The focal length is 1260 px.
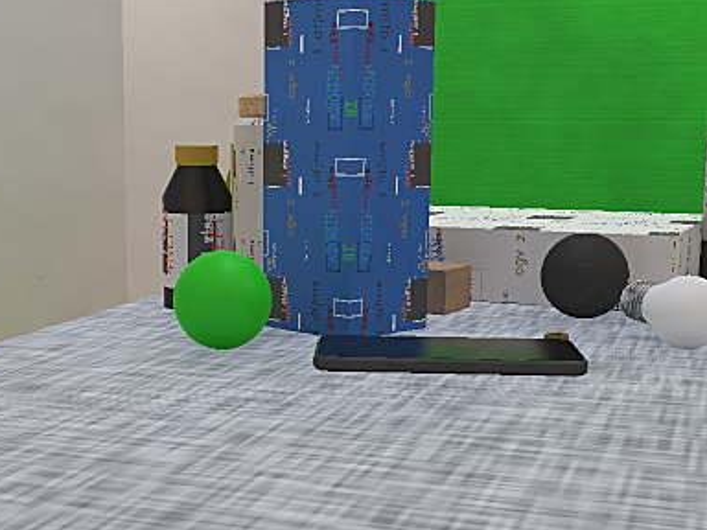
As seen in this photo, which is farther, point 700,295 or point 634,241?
point 634,241

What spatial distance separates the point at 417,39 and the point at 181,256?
0.219 metres

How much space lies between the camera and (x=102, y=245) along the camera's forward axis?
4.902ft

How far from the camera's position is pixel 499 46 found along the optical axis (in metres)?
1.382

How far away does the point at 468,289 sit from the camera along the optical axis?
89.4cm

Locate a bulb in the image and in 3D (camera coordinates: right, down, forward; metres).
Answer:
(678, 310), at (0.181, 0.026, 0.729)

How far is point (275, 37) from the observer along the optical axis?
78.0 cm

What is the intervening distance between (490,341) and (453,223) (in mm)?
245

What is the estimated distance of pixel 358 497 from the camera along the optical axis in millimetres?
445

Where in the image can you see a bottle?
(194, 212)

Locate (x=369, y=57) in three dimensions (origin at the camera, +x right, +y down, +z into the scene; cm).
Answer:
(0.8, -11.9, 74.8)

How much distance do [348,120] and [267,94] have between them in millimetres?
70

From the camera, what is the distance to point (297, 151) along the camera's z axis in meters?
0.775

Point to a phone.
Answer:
(448,356)

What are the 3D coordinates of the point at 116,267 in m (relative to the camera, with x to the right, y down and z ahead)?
(-0.289, 0.003, 1.533)

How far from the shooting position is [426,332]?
0.794m

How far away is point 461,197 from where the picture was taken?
55.54 inches

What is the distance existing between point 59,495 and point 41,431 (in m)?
0.096
